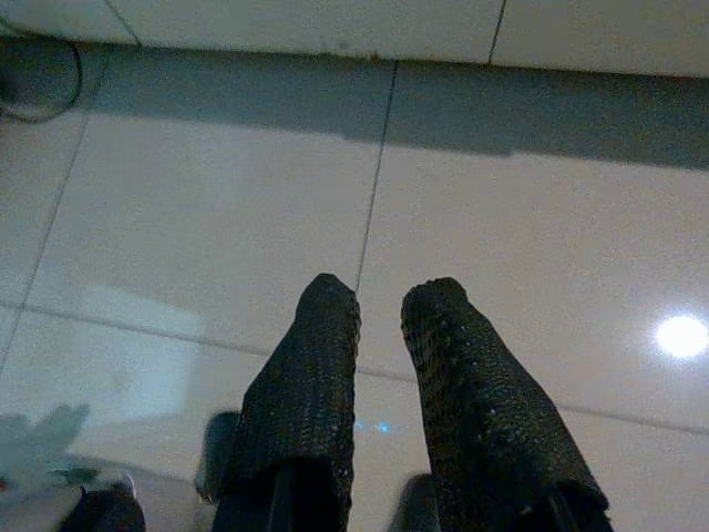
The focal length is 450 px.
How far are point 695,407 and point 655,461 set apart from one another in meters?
0.101

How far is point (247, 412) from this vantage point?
2.53 inches

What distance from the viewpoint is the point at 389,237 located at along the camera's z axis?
0.704 m

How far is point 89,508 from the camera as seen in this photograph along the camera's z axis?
289mm

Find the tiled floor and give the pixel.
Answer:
(223, 190)

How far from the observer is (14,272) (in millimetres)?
755

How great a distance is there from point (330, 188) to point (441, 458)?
0.679 meters

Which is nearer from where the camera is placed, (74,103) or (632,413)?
(632,413)

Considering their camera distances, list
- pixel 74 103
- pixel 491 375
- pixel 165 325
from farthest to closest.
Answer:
pixel 74 103 > pixel 165 325 > pixel 491 375

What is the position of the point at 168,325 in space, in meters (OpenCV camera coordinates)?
(-0.292, 0.100, 0.699)

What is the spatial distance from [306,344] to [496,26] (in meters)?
0.704

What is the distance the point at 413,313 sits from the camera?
9.2 cm

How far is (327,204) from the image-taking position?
72.5cm

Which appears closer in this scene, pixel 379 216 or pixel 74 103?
pixel 379 216

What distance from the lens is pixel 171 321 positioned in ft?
2.298

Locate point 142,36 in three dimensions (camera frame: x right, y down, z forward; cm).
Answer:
(-38.9, -41.3, 81.0)

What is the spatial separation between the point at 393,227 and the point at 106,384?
502mm

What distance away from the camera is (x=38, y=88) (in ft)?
2.780
